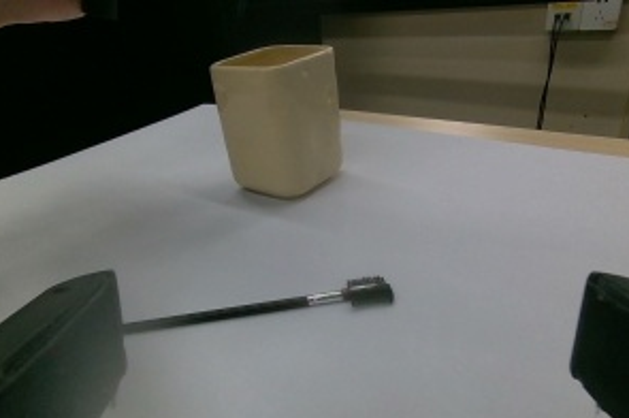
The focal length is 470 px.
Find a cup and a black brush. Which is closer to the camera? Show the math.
Cup: pixel (276, 82), depth ≈ 34.0 cm
Black brush: pixel (365, 291), depth ≈ 27.4 cm
Comparison: 27.4 < 34.0
Closer: black brush
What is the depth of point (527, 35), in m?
1.304
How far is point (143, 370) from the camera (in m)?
0.247
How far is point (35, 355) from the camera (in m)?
0.061
